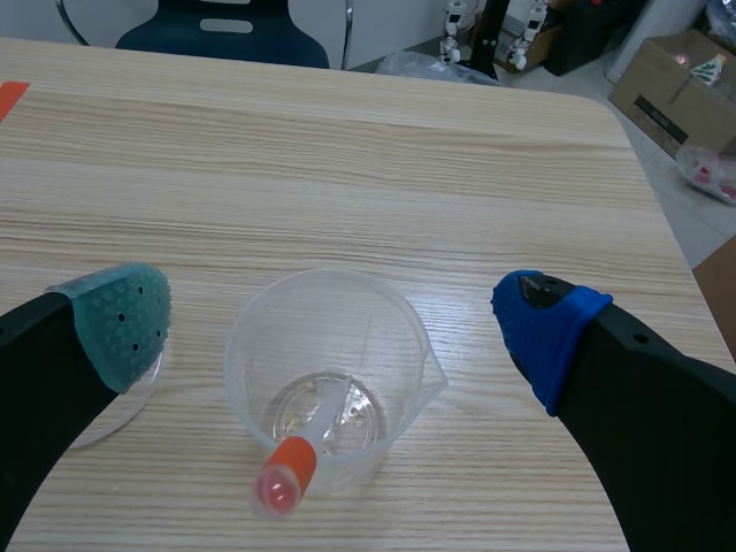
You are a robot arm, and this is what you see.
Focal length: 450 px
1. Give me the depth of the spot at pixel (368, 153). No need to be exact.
14 inches, roughly.
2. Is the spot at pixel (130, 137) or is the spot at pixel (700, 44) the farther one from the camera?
The spot at pixel (700, 44) is the farther one.
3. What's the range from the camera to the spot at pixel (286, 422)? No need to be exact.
Estimated at 9 inches.
